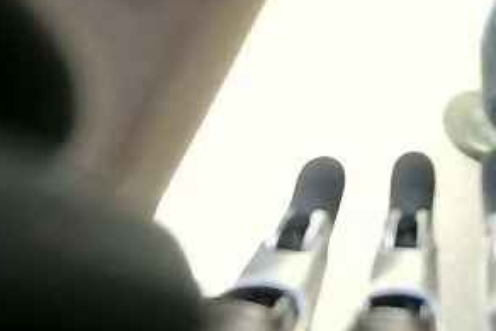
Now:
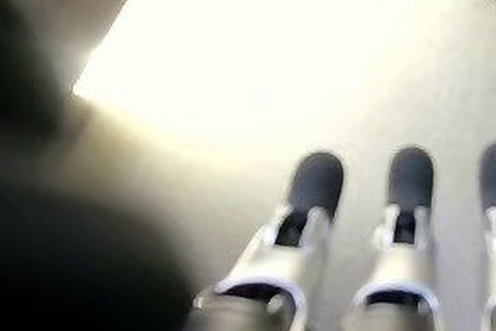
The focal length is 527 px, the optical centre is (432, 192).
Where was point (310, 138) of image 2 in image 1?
out of view
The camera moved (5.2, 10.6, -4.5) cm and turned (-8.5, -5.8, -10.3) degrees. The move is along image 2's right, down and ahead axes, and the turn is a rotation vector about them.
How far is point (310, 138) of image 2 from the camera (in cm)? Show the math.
Match in image 1: out of view, so can't triangulate
Estimated depth ≈ 58.5 cm
